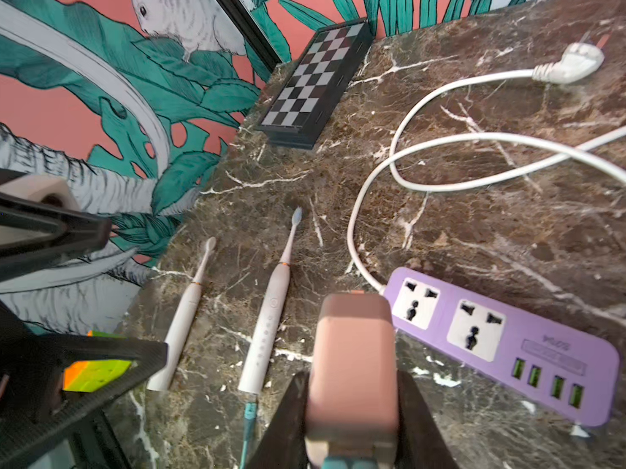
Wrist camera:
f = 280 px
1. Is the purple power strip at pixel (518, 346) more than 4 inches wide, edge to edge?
No
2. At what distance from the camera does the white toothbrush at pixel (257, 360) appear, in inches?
12.0 inches
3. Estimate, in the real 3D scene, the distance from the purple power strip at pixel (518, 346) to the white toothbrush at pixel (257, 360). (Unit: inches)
9.8 inches
